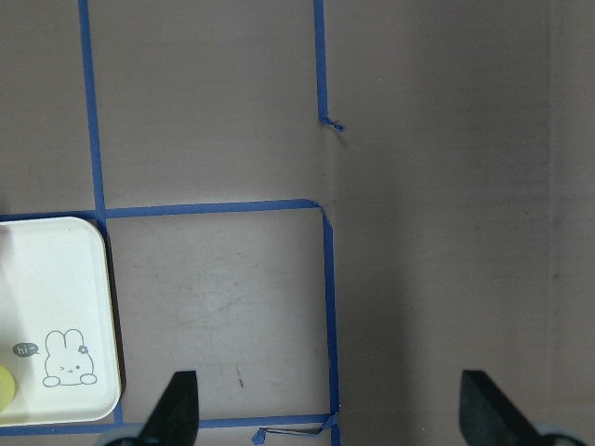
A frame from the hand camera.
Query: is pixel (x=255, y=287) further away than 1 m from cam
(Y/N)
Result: N
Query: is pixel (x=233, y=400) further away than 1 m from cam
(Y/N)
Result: N
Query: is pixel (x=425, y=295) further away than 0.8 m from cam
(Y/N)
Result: N
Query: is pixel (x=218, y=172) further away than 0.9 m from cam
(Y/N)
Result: N
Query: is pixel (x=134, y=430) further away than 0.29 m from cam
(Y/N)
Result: Y
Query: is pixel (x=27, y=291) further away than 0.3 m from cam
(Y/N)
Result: Y
